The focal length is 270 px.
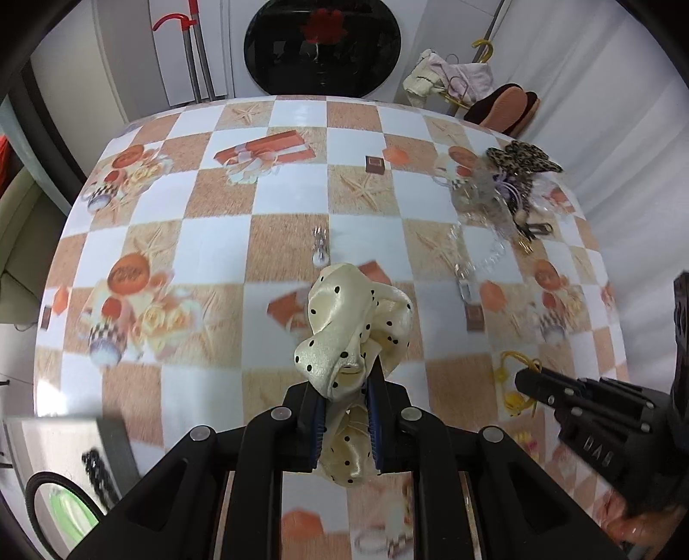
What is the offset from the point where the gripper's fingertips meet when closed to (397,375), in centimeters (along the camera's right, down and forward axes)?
(3.6, 2.3, 5.1)

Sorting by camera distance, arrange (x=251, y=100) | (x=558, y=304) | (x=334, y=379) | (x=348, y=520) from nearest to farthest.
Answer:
1. (x=334, y=379)
2. (x=348, y=520)
3. (x=558, y=304)
4. (x=251, y=100)

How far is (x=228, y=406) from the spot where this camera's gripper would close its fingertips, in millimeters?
93

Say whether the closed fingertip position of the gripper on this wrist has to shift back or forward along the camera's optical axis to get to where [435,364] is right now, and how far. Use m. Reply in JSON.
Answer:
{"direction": "forward", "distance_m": 0.058}

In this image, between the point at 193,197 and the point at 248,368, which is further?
the point at 193,197

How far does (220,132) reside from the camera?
0.234 metres

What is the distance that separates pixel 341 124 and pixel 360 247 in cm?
16.6

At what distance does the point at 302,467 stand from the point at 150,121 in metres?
0.426

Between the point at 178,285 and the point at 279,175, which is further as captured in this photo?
the point at 279,175

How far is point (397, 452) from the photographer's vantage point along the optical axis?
6.5cm

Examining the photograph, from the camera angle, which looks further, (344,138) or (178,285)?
(344,138)

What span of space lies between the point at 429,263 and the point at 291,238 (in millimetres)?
116

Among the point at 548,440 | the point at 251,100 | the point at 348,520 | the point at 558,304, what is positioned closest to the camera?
the point at 348,520

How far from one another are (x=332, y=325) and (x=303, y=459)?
0.151 feet

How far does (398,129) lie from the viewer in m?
0.274

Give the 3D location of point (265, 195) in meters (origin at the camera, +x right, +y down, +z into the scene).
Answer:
(-0.072, -0.088, 0.216)

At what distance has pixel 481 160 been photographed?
286mm

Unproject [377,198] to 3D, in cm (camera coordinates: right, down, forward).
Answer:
(2.7, -8.9, 23.3)

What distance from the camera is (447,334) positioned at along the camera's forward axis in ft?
0.650

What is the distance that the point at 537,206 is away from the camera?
0.862 feet

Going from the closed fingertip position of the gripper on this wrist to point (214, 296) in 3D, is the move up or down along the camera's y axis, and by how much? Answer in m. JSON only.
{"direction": "up", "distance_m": 0.033}

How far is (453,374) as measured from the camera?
0.187 metres

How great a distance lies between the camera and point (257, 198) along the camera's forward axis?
0.214 m

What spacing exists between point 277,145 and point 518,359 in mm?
313

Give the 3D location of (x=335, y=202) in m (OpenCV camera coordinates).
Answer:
(-0.011, -0.081, 0.224)

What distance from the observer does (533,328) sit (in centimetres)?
21.5

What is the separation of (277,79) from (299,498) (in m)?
0.966
